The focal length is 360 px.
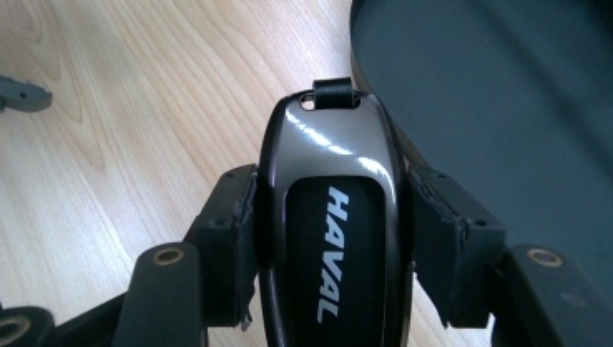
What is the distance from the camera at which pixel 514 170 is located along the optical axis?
0.684ft

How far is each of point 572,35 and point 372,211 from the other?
220mm

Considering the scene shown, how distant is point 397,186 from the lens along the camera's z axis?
8.1cm

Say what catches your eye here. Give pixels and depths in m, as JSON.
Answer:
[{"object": "car key", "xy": [329, 239], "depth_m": 0.082}, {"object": "dark tray", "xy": [524, 98], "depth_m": 0.215}]

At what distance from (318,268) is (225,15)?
21.9 centimetres

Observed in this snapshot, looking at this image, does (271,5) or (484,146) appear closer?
(484,146)

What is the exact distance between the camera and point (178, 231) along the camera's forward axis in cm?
22.4

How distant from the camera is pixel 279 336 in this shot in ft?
0.273

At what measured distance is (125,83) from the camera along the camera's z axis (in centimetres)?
24.7

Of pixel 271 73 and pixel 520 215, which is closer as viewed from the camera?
pixel 520 215

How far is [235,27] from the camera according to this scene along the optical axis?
24.5cm

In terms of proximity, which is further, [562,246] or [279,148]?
[562,246]

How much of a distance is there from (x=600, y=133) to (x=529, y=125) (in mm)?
38

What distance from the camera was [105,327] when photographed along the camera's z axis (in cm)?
6.1

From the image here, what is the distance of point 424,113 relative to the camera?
220 mm

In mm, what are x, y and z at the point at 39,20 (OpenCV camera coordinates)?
(-200, -114, 265)

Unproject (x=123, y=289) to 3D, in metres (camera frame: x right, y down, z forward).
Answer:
(-0.114, 0.072, 0.222)
